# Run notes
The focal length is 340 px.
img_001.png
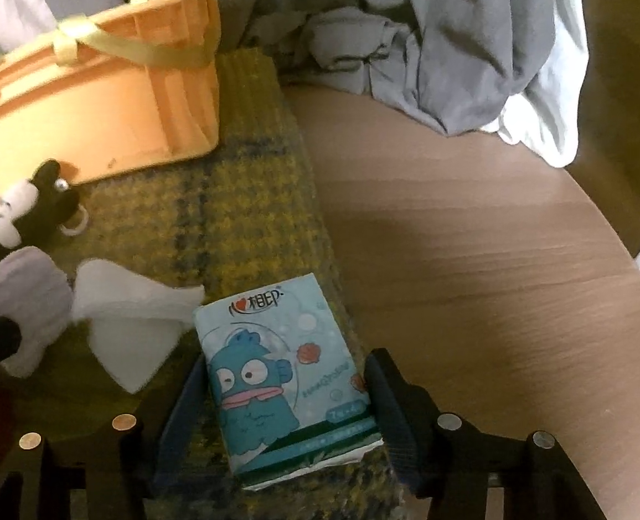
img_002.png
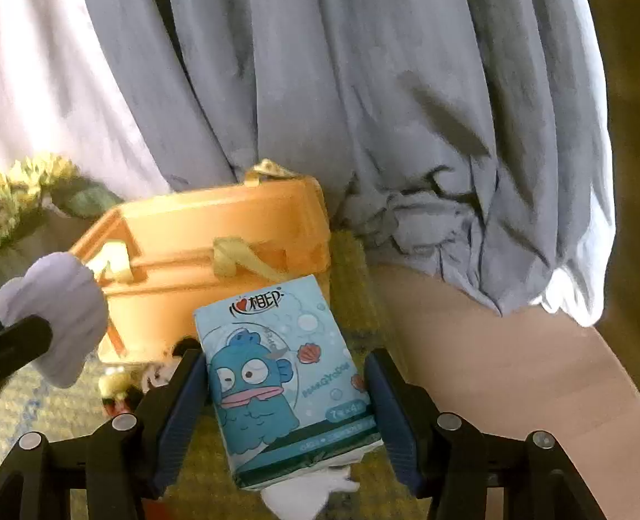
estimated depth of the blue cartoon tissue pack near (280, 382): 105 mm.
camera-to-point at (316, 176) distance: 472 mm.
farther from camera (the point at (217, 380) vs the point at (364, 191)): The point at (364, 191).
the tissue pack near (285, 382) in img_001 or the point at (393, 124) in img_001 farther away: The point at (393, 124) in img_001.
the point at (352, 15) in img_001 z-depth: 352 mm.
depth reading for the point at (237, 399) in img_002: 101 mm.
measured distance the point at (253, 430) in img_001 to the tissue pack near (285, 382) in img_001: 19 mm.
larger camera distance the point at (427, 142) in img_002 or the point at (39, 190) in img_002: The point at (427, 142) in img_002.
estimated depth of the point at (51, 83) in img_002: 349 mm.
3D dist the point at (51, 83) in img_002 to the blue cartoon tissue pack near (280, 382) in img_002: 557 mm.
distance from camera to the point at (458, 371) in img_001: 165 mm.
